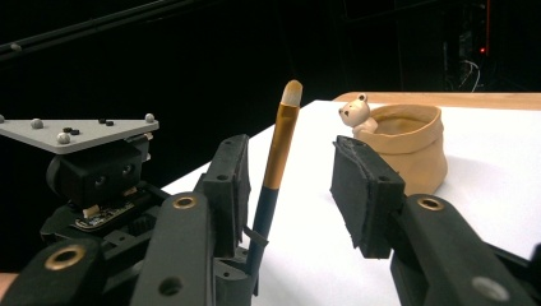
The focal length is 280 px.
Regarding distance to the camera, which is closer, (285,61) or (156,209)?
(156,209)

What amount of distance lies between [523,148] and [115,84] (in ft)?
3.436

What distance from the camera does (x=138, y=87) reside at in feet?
3.205

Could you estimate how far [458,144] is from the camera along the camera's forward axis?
31.8cm

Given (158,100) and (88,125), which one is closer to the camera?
(88,125)

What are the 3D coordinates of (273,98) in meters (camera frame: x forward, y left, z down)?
(1.298, -0.019, -0.253)

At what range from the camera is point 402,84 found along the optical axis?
1326 millimetres

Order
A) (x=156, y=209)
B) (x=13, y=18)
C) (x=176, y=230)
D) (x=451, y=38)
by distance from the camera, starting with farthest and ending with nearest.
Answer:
(x=451, y=38) > (x=13, y=18) > (x=156, y=209) > (x=176, y=230)

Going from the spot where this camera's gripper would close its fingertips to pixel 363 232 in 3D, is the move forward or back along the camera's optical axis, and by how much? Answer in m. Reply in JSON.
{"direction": "back", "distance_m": 0.032}

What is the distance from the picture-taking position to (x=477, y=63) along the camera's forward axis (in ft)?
5.082

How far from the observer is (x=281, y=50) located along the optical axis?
4.166ft

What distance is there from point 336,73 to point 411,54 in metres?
0.357

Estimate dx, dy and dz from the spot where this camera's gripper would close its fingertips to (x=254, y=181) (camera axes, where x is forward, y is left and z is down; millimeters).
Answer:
(294, 31, 35)

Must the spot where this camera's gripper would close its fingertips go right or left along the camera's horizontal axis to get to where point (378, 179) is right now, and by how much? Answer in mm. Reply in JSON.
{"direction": "right", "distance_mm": 20}

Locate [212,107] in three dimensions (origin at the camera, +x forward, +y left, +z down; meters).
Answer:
(1.140, 0.235, -0.186)

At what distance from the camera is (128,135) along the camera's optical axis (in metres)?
0.168

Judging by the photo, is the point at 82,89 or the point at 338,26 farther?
the point at 338,26

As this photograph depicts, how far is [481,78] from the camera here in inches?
60.90

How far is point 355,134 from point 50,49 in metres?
0.990

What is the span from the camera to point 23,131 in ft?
0.497

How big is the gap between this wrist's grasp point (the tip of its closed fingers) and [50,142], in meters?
0.126

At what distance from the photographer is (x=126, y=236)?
0.538ft

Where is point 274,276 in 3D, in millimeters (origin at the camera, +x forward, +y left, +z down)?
(243, -5, 108)

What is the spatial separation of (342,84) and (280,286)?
1.393 meters

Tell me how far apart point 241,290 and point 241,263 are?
0.044 feet

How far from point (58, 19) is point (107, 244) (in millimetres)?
996

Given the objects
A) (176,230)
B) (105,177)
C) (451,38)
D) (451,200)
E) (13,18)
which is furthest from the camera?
(451,38)
